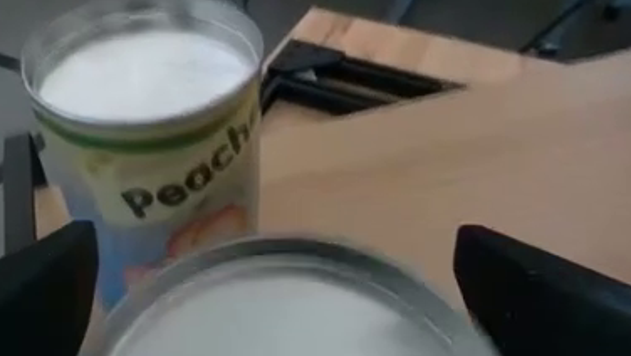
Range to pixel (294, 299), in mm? About 88 mm.
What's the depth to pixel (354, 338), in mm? The camera is 85 mm from pixel (354, 338).
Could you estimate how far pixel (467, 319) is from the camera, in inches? 3.4 in from the camera.
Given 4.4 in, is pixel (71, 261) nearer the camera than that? yes
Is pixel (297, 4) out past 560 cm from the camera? no
